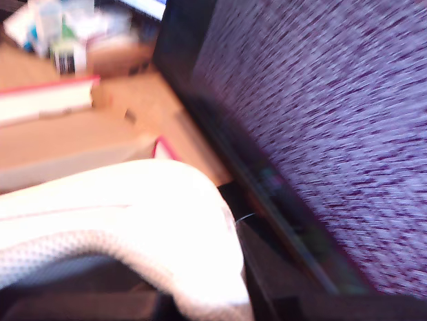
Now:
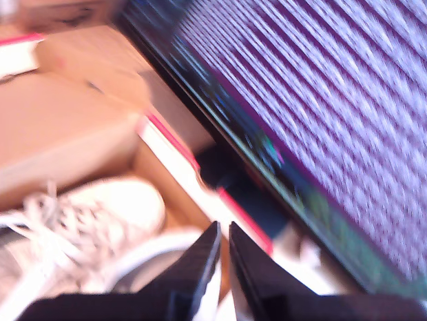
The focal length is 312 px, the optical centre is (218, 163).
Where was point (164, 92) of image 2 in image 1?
[190, 127]
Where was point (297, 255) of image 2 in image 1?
hidden
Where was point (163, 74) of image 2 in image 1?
[189, 110]
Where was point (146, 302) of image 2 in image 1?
on the gripper
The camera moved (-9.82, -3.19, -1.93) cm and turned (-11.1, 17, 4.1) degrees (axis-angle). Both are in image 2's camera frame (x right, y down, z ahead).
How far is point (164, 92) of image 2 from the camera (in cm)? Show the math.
In image 1: (190, 127)
Lens distortion: small
Without the rotation = (190, 127) rotated by (11.1, -17, -4.1) degrees = (82, 64)
Disparity in x = 82 - 164 = -82 px
Pixels from centre = 82 - 218 = -136 px
Depth = (focal length × move right - pixels from centre × move ahead) / disparity = (312 × (-9.82) - (-136) × (-1.93)) / (-82) = (-3063.84 - 262.48) / (-82) = -3326.32 / (-82) = 40.6 cm
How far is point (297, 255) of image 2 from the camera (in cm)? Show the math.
In image 1: hidden, so can't triangulate
Estimated depth ≈ 47.2 cm
